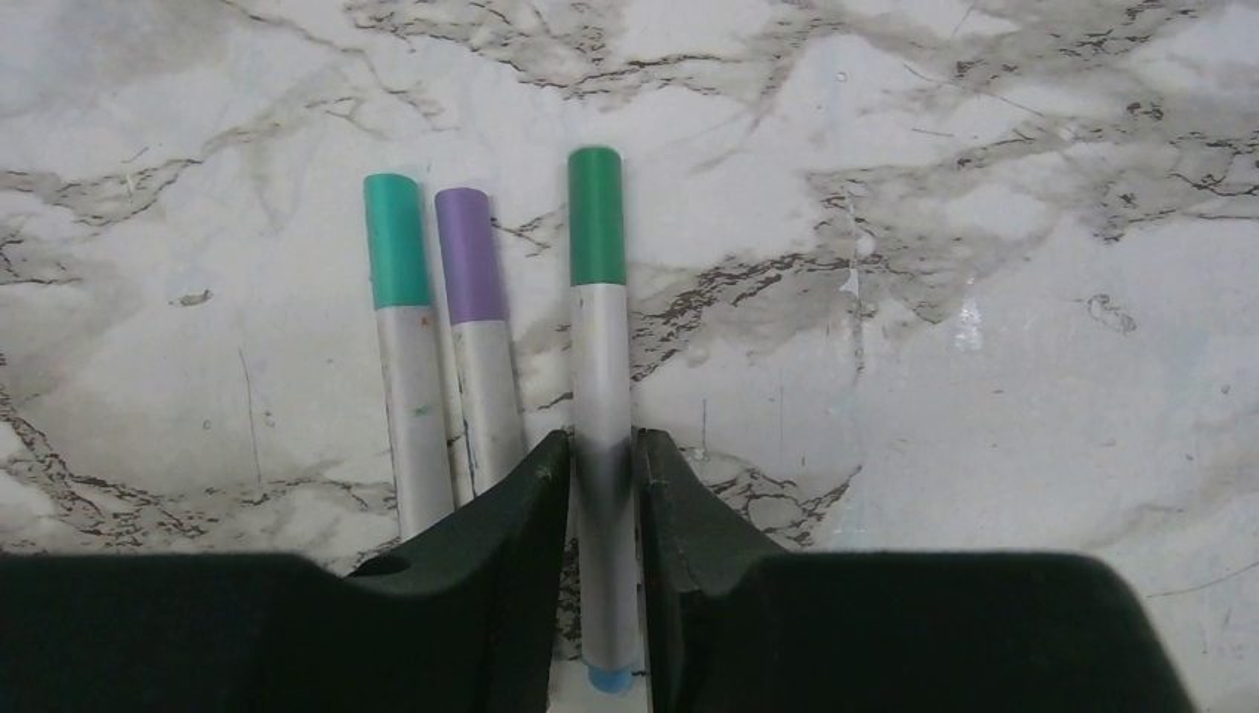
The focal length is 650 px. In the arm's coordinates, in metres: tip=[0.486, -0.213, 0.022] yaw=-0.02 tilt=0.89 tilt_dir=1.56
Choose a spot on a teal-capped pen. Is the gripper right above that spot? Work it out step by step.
Teal-capped pen: pixel (409, 386)
Where the gripper would land: (604, 444)
Gap right in the picture ≈ -0.044 m
Gap up in the picture ≈ 0.013 m
Picture right, in the arm's axes = (cos(yaw), sin(yaw)) = (cos(-0.02), sin(-0.02)) = (1.000, -0.020)
Picture up, in the arm's axes = (-sin(yaw), cos(yaw)) = (0.020, 1.000)
Move = gap right × picture right + gap up × picture up = -0.044 × (1.000, -0.020) + 0.013 × (0.020, 1.000) = (-0.044, 0.014) m
New position = tip + move = (0.486, -0.213) + (-0.044, 0.014) = (0.442, -0.199) m
Distance to move = √((-0.044)² + 0.014²) = 0.046 m
Lined up (within 0.02 m)? 0.046 ≥ 0.02, so no
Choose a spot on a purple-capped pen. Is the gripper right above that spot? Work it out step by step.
Purple-capped pen: pixel (483, 372)
Where the gripper would land: (604, 444)
Gap right in the picture ≈ -0.027 m
Gap up in the picture ≈ 0.016 m
Picture right, in the arm's axes = (cos(yaw), sin(yaw)) = (cos(-0.02), sin(-0.02)) = (1.000, -0.020)
Picture up, in the arm's axes = (-sin(yaw), cos(yaw)) = (0.020, 1.000)
Move = gap right × picture right + gap up × picture up = -0.027 × (1.000, -0.020) + 0.016 × (0.020, 1.000) = (-0.027, 0.017) m
New position = tip + move = (0.486, -0.213) + (-0.027, 0.017) = (0.459, -0.196) m
Distance to move = √((-0.027)² + 0.017²) = 0.032 m
Lined up (within 0.02 m)? 0.032 ≥ 0.02, so no
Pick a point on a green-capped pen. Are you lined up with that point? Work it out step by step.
Green-capped pen: pixel (600, 372)
Where the gripper would land: (604, 444)
Gap right in the picture ≈ 0.000 m
Gap up in the picture ≈ 0.016 m
Picture right, in the arm's axes = (cos(yaw), sin(yaw)) = (cos(-0.02), sin(-0.02)) = (1.000, -0.020)
Picture up, in the arm's axes = (-sin(yaw), cos(yaw)) = (0.020, 1.000)
Move = gap right × picture right + gap up × picture up = 0.000 × (1.000, -0.020) + 0.016 × (0.020, 1.000) = (0.000, 0.016) m
New position = tip + move = (0.486, -0.213) + (0.000, 0.016) = (0.486, -0.197) m
Distance to move = √(0.000² + 0.016²) = 0.016 m
Lined up (within 0.02 m)? 0.016 < 0.02, so yes
